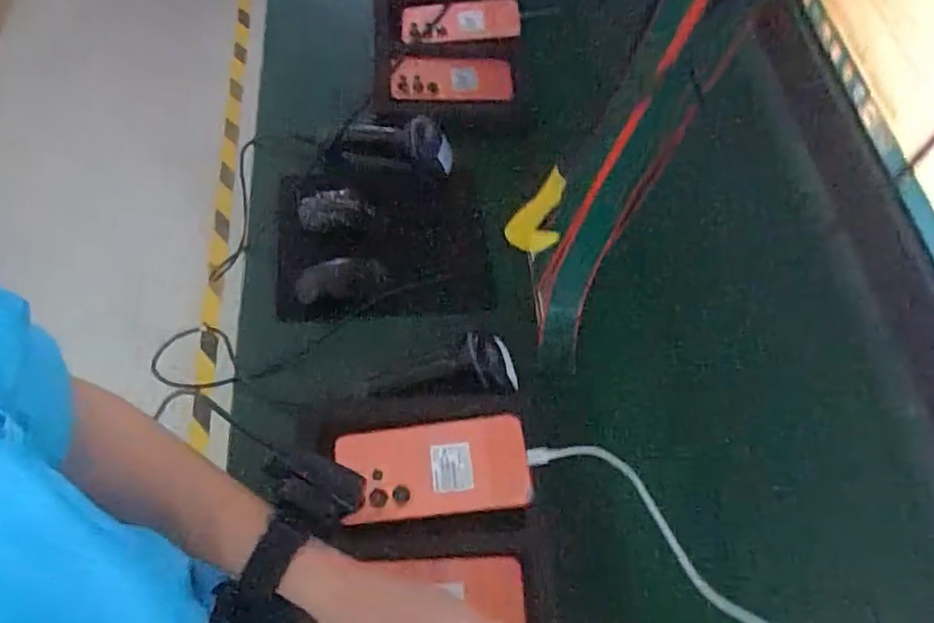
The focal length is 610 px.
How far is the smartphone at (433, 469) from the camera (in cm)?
53.8
